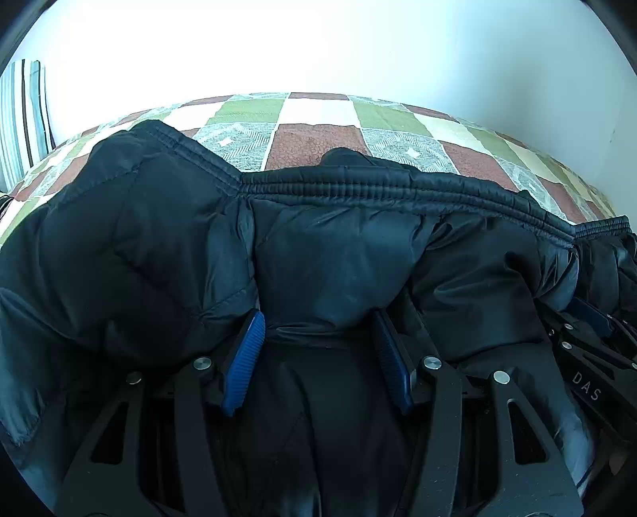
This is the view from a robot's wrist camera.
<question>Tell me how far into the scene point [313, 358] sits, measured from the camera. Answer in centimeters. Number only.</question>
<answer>9.8</answer>
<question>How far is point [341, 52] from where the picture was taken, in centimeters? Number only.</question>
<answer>32.0</answer>
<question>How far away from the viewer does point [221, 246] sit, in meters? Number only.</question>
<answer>0.094</answer>
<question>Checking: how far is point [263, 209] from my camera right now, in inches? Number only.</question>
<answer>4.1</answer>
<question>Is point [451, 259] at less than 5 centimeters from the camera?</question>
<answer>no</answer>
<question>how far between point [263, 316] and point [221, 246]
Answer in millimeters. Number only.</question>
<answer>35</answer>
